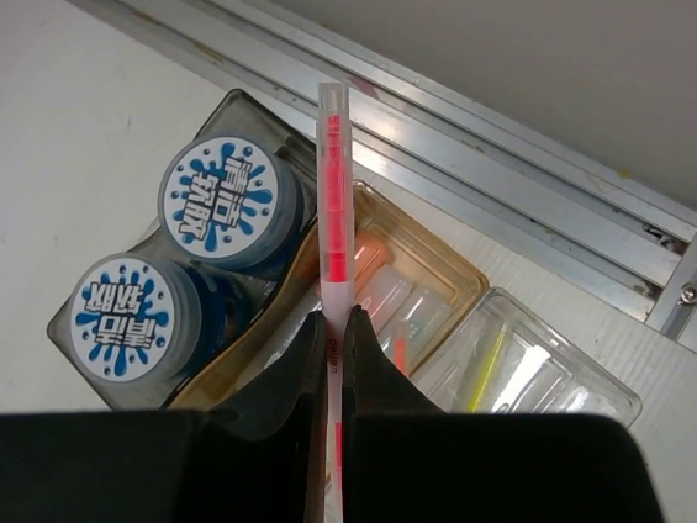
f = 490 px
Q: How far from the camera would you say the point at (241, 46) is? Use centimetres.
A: Approximately 34.8 centimeters.
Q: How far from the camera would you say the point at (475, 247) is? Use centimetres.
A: Approximately 28.1 centimeters.
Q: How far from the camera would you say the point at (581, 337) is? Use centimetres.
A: Approximately 26.4 centimeters.
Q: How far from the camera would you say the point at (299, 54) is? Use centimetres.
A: Approximately 34.3 centimeters.
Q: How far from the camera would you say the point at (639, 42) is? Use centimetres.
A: Approximately 21.5 centimeters.
